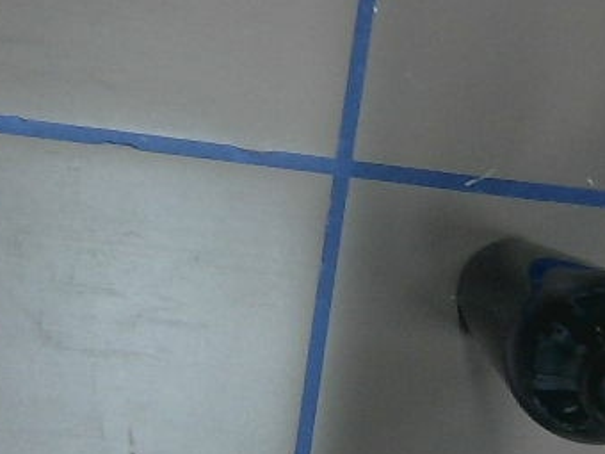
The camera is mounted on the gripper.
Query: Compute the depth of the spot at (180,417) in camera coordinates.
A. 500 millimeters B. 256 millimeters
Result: A.
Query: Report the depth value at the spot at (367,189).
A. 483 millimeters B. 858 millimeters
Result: A.
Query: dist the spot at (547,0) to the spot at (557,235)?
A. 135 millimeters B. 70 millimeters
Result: A.
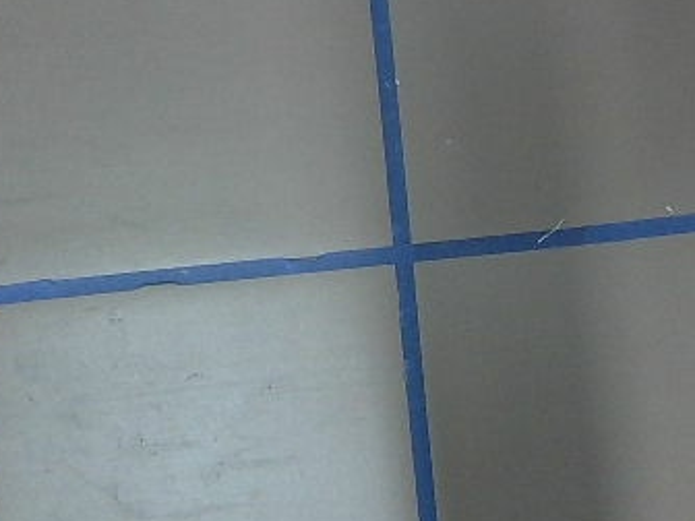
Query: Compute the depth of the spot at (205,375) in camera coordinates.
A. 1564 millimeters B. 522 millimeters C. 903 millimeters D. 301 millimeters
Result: B.
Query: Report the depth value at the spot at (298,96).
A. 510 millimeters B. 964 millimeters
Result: A.
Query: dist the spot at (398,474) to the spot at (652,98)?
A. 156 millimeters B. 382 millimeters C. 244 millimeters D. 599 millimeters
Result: C.
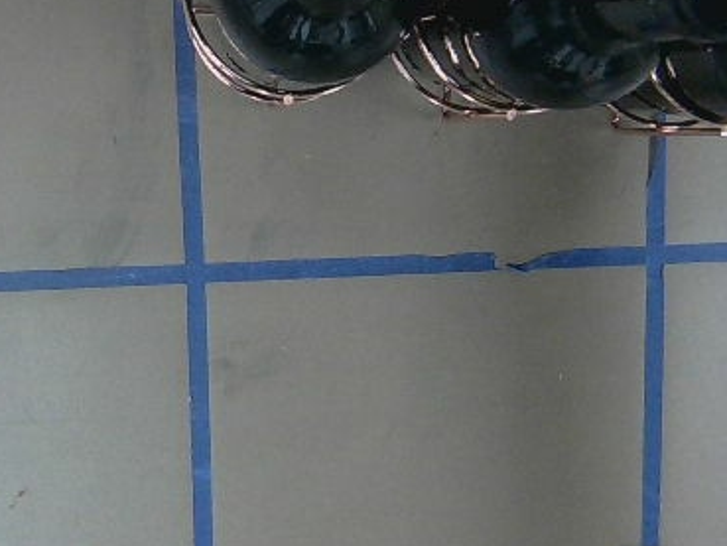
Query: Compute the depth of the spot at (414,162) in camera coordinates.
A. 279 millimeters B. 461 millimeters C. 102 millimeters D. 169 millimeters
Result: B.
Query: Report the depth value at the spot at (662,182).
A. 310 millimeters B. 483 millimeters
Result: B.
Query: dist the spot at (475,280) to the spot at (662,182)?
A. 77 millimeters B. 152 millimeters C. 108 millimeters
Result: C.
